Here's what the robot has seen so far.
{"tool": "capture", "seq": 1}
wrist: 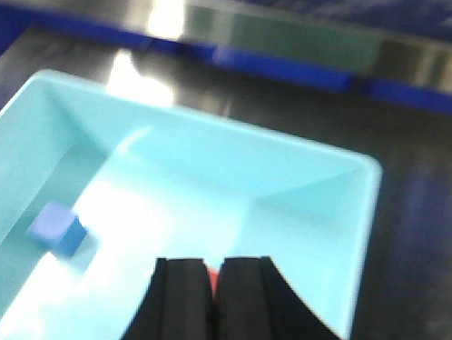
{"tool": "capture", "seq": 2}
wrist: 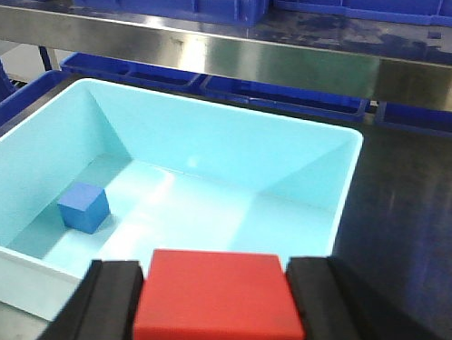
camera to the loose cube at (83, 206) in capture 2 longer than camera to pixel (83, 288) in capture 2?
Yes.
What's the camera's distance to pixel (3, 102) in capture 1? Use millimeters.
531
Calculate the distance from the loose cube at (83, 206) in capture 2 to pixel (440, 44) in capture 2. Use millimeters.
479
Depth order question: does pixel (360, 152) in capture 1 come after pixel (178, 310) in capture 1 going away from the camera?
Yes.
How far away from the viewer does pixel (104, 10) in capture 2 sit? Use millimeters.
684
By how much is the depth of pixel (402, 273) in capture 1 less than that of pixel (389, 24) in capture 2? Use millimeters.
253
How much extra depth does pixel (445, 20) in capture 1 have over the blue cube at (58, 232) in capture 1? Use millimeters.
80
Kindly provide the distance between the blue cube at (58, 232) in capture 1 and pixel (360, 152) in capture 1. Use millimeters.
313
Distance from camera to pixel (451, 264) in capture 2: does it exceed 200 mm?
Yes.
